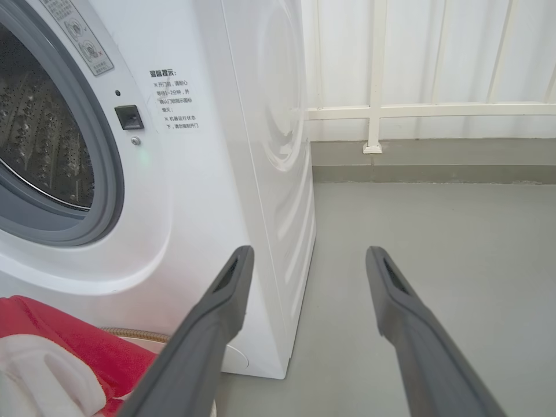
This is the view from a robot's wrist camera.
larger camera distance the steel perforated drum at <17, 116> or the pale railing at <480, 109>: The pale railing.
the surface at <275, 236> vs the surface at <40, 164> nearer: The surface at <275, 236>.
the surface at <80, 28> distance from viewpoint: 23.0 cm.
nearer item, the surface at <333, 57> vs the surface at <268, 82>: The surface at <268, 82>.
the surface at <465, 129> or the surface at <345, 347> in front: The surface at <345, 347>.
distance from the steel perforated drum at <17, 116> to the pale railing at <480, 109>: 120.8 cm.
